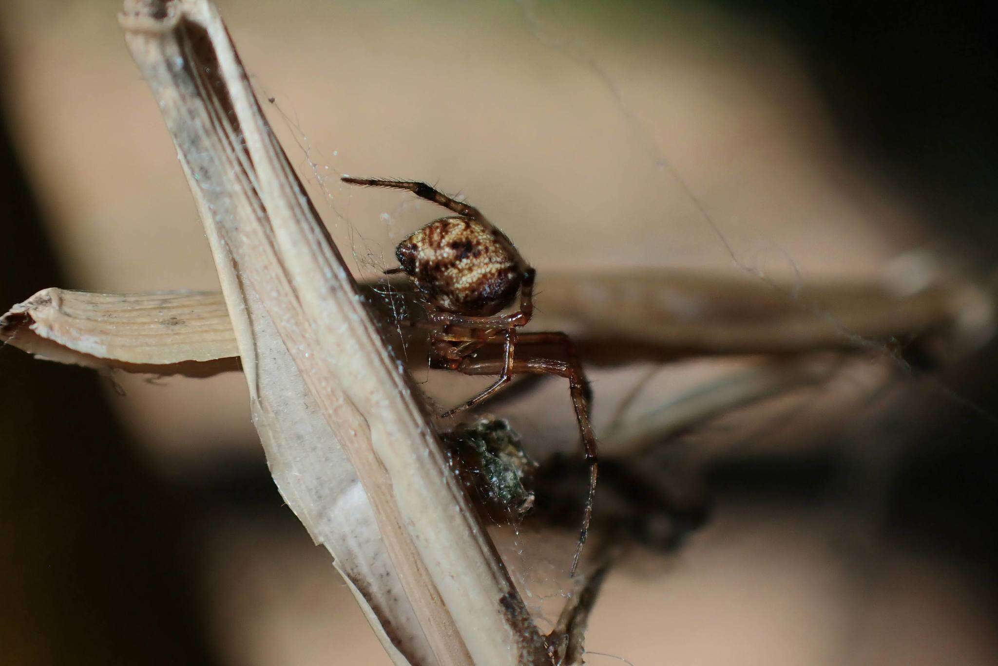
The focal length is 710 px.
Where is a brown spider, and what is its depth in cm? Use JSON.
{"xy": [474, 303], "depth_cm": 2.3}
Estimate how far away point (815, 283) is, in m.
0.028
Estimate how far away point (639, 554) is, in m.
0.025
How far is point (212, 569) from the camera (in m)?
0.023
